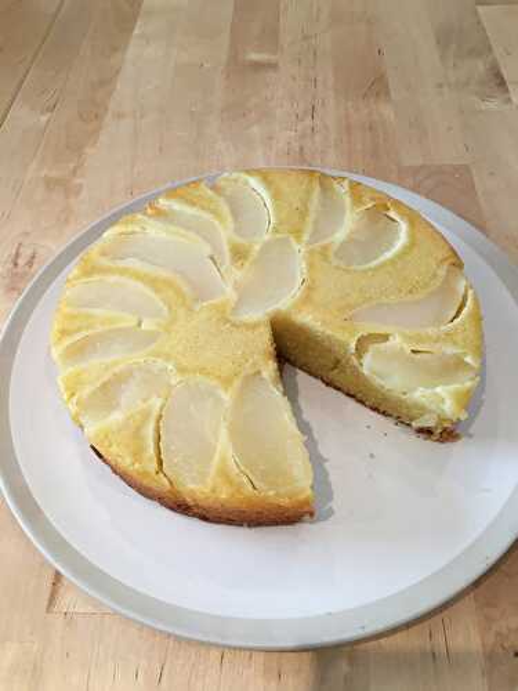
Depth-wise, which is further back, the surface at (x=404, y=481) or the surface at (x=485, y=94)? The surface at (x=485, y=94)
i need the depth for the pear cake located at (x=246, y=310)
I need it in centimetres. 54.7 cm
Check whether the distance from the camera to the pear slice located at (x=170, y=260) is below 30 cm. No
The surface at (x=241, y=318) is how far from the camera (centimetres)? 54.4 cm
